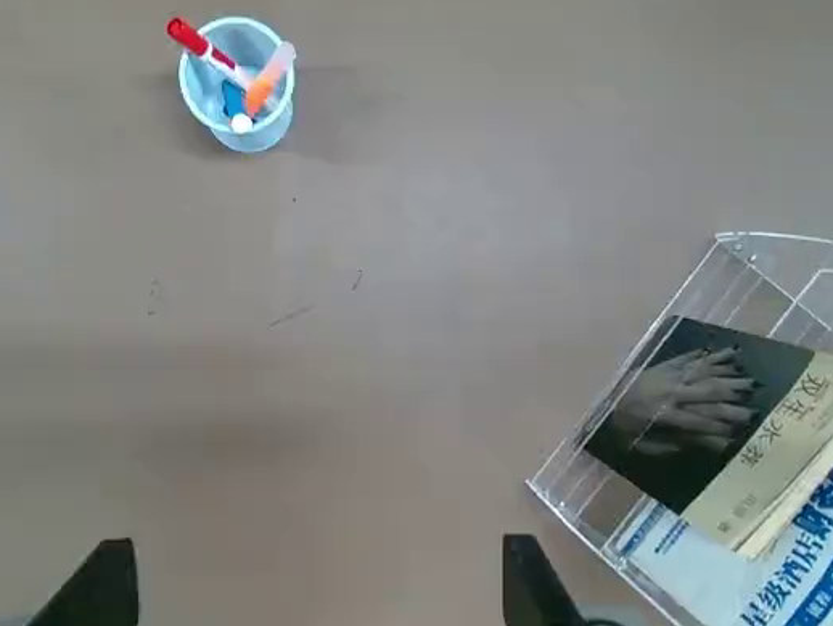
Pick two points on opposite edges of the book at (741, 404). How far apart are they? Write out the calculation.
Actual span ≈ 16.0 cm
Edge pixels: (668, 507), (785, 344)
Span in the image = sqrt((785 - 668)^2 + (507 - 344)^2) = 201 px
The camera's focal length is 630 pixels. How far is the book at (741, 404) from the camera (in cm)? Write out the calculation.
Distance from the camera = focal length * actual span / span in the image = 630 * 16.0 / 201 = 50.1 cm
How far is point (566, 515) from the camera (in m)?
0.623
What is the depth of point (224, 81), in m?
0.527
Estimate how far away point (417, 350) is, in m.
0.609
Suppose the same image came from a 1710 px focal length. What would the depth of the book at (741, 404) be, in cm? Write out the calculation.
Distance from the camera = focal length * actual span / span in the image = 1710 * 16.0 / 201 = 136.1 cm
